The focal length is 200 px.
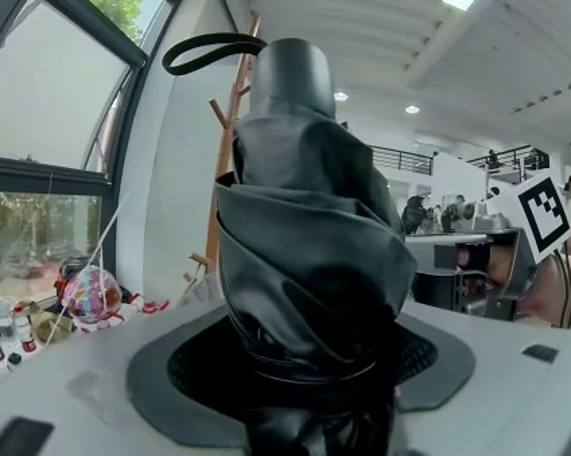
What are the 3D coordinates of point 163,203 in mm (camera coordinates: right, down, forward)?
(-678, -119, 1040)

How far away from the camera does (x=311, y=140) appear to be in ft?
0.226

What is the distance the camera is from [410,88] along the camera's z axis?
1831 millimetres

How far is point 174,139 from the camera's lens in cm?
99.3

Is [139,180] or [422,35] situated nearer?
[139,180]

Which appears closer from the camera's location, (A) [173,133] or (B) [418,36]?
(A) [173,133]

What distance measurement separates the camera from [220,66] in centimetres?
91.5

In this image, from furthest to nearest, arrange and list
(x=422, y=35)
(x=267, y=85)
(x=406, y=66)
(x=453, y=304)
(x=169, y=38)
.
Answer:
(x=406, y=66) → (x=422, y=35) → (x=169, y=38) → (x=453, y=304) → (x=267, y=85)

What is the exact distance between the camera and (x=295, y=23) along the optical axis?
55.31 inches

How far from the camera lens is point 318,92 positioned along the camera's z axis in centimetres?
8.0

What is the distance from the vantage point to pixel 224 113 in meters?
0.947

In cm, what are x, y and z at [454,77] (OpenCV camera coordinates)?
(200.8, -172.7, 154.1)

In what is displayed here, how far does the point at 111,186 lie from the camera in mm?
1005

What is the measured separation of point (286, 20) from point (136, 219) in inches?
85.89

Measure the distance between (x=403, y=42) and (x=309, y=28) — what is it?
3.229 ft

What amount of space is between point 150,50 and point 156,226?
115.7cm

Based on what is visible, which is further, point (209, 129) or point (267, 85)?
point (209, 129)

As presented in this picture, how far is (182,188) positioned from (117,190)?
479mm

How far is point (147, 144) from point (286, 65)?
4.240 feet

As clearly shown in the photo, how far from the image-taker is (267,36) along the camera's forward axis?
1648 mm

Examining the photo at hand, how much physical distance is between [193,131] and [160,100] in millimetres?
336

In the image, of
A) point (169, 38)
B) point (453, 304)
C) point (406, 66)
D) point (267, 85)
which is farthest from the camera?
point (406, 66)

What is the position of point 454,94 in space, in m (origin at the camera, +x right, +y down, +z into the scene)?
(2.205, -1.671, 1.789)
